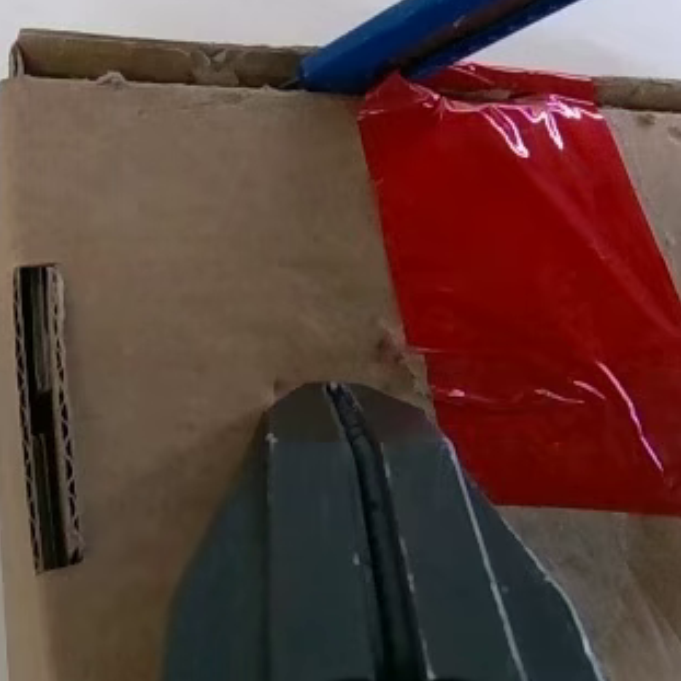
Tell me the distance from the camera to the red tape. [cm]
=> 11.2
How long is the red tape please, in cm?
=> 6.7
